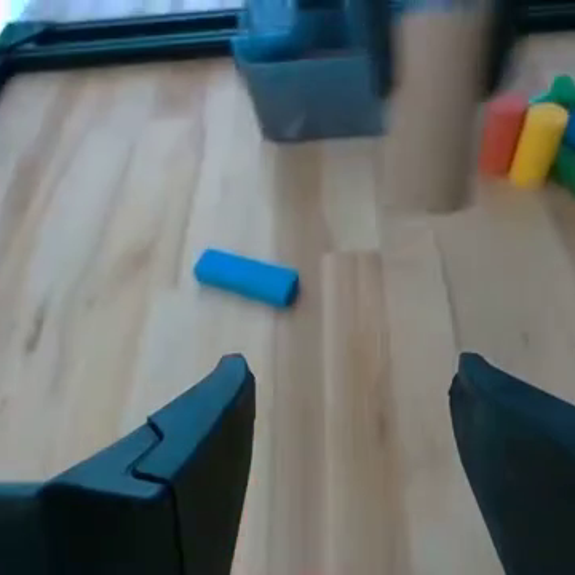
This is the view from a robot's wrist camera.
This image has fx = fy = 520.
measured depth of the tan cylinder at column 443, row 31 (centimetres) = 15.1
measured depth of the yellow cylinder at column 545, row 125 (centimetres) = 38.2
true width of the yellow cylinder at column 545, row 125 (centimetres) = 2.9
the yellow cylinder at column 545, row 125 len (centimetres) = 6.7
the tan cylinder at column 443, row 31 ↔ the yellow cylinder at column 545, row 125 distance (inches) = 10.8
